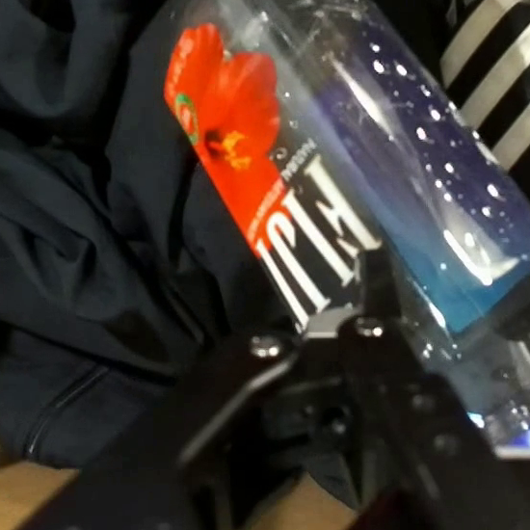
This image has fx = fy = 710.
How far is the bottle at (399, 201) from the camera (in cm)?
19.7
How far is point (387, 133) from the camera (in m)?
0.18
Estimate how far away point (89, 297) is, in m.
0.29
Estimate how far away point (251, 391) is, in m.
0.11
